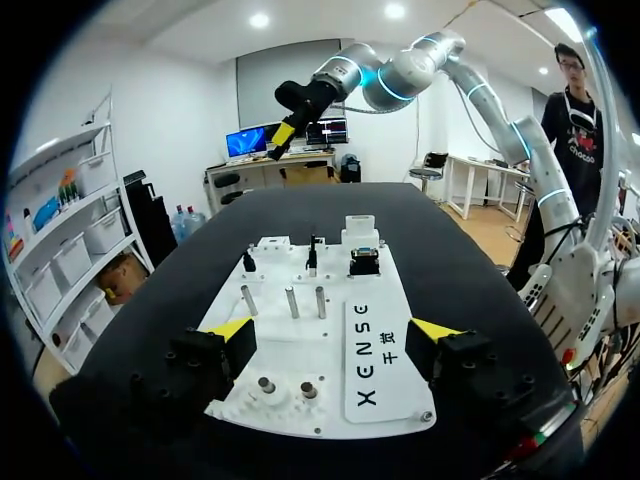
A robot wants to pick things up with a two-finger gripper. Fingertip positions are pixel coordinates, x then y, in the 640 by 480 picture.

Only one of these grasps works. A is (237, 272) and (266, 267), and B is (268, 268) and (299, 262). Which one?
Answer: A

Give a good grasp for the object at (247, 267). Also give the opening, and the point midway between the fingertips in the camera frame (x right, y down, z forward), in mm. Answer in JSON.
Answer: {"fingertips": [[237, 279], [264, 263]], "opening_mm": 50, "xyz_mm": [-114, 38, 289]}

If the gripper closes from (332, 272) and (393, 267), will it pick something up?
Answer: Yes

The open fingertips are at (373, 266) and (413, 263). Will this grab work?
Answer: No

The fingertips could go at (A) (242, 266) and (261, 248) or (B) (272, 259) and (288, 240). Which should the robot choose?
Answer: B

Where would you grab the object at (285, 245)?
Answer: [[256, 246], [299, 248]]

